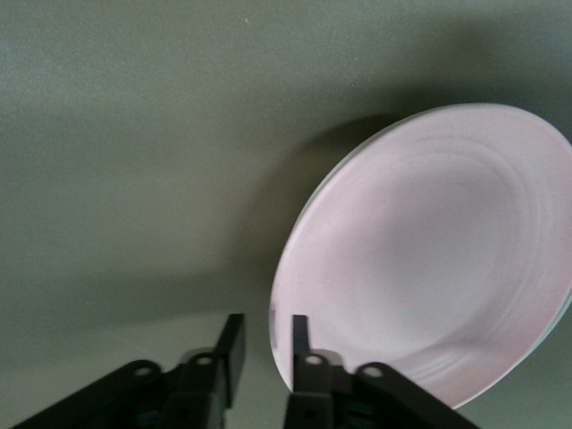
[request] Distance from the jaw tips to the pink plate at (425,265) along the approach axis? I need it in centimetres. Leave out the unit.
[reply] 4.5
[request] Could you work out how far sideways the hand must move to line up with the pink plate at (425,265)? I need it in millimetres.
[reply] 92 to the right
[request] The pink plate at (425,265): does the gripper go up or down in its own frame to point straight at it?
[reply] up
